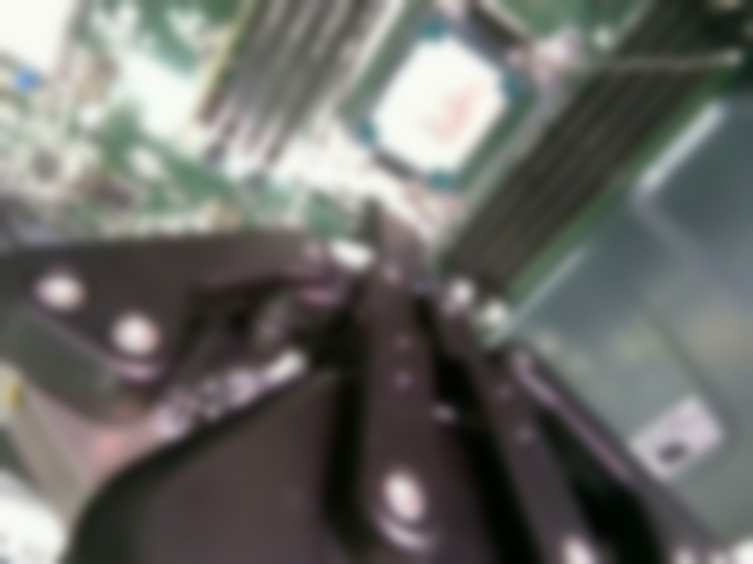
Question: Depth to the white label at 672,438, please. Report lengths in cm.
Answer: ~15.6 centimeters.

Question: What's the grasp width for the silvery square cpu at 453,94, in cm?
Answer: ~4.7 centimeters.

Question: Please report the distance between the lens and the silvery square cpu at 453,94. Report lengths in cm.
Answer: ~20.6 centimeters.

